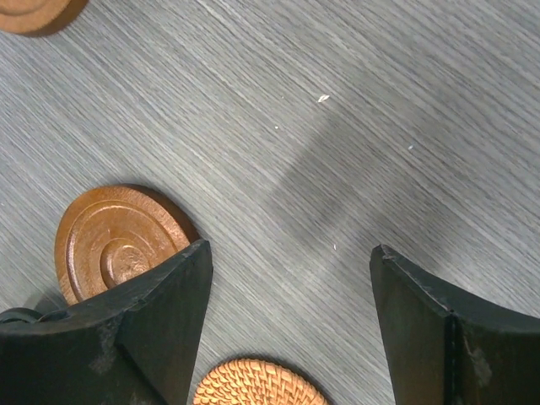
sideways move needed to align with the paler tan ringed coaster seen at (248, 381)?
left by 1.0 inches
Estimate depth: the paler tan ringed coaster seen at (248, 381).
8.4 inches
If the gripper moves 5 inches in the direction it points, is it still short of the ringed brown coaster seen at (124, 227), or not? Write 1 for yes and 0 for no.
0
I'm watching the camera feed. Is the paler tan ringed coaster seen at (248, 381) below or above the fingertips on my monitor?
below
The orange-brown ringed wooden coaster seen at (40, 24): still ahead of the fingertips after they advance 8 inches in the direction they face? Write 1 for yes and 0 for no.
0
